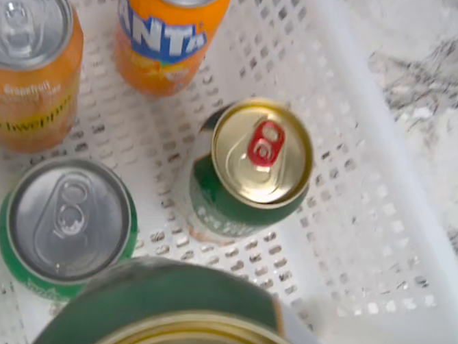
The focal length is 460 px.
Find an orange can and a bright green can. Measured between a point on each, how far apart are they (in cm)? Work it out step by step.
Orange can: at (15, 22), depth ≈ 22.4 cm
Bright green can: at (70, 210), depth ≈ 20.8 cm
Offset across the image ≈ 9.0 cm
Depth offset = 22.4 − 20.8 = 1.6 cm
Straight-line distance = √(offset across the image² + depth offset²) = √(9.0² + 1.6²) = 9.1 cm
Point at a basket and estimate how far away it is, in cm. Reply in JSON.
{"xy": [357, 262], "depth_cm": 30.0}
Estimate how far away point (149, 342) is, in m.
0.073
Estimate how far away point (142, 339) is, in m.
0.073
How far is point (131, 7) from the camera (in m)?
0.262
